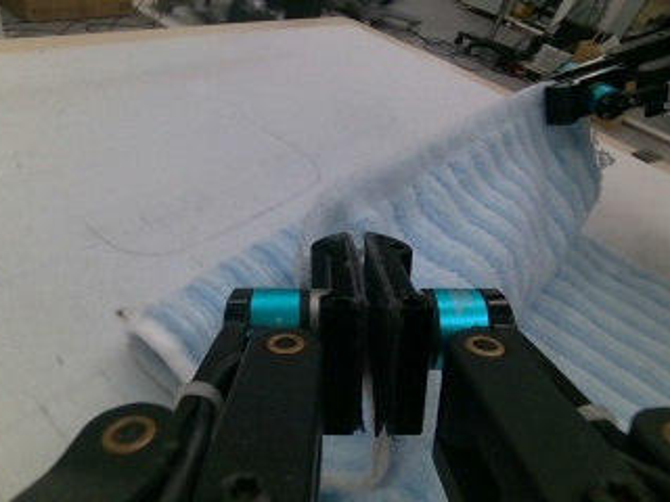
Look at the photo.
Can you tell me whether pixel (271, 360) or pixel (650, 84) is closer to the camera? pixel (271, 360)
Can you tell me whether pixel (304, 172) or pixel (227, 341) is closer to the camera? pixel (227, 341)
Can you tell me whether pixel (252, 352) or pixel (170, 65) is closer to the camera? pixel (252, 352)
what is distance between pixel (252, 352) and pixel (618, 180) 17.4 inches
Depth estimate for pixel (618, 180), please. 16.3 inches
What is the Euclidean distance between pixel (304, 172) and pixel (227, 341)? 8.6 inches
